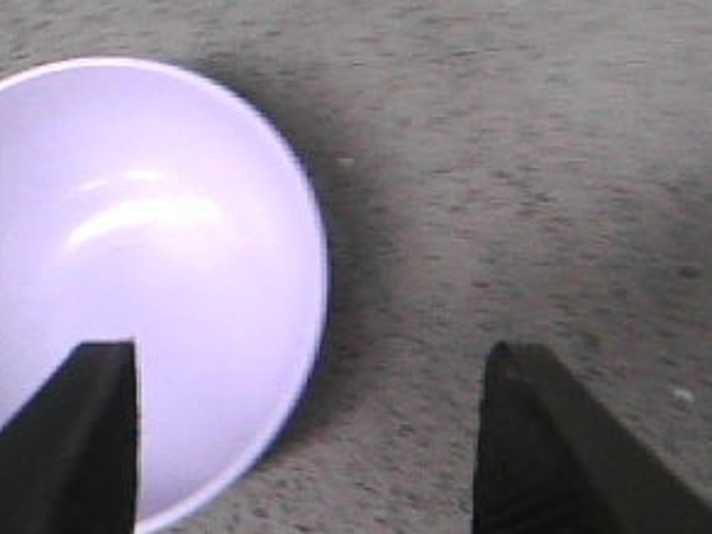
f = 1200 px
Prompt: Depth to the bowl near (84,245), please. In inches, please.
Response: 14 in

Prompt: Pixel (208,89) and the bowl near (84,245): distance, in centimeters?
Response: 7 cm

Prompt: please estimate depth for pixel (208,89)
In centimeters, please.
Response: 33 cm

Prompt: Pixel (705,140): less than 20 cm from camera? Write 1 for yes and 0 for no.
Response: 0

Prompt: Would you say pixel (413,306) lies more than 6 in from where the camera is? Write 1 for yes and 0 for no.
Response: 1

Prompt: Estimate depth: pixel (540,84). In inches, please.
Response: 14 in

